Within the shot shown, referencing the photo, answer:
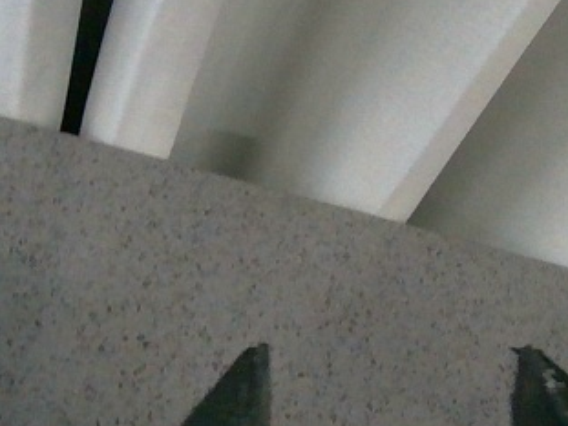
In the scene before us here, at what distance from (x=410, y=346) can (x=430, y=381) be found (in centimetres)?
1.8

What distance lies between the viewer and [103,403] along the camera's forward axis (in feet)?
0.817

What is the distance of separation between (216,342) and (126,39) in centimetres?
12.9

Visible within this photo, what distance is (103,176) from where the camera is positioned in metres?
0.327

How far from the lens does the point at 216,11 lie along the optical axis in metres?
0.297

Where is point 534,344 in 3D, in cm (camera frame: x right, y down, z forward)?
(12.6, 6.6, 35.9)

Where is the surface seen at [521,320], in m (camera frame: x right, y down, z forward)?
(0.122, 0.055, 0.368)

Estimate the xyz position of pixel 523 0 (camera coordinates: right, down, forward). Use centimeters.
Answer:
(9.5, -8.4, 28.6)

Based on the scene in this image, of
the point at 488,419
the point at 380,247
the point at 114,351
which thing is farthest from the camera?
the point at 380,247

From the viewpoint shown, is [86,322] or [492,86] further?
[492,86]

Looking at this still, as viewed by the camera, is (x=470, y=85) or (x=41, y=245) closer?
(x=41, y=245)

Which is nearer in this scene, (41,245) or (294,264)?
(41,245)

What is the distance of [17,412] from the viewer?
0.773 feet

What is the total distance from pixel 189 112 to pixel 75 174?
6.0 centimetres

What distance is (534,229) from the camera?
1.341 feet

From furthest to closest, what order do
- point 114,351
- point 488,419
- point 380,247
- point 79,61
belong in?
1. point 380,247
2. point 79,61
3. point 488,419
4. point 114,351

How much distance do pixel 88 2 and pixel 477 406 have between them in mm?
241

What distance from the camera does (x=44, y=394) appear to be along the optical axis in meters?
0.244

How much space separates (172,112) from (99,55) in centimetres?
4.0

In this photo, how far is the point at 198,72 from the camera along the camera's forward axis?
0.325 m

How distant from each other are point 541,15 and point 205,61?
144mm

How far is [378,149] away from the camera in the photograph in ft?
1.172

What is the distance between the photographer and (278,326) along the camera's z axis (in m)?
0.304
